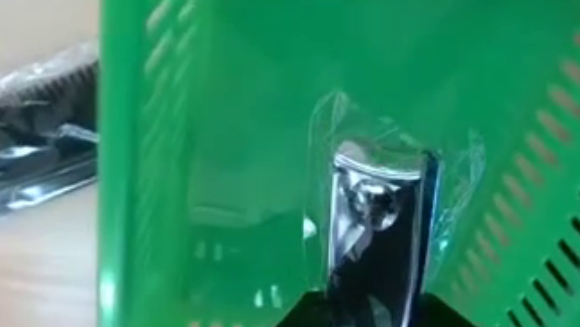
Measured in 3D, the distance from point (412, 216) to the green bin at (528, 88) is 8 centimetres.
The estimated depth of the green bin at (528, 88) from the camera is 15 centimetres.
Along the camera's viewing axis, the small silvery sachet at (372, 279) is 9 centimetres out.
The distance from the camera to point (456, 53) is 14 centimetres.
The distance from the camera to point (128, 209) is 10 centimetres.
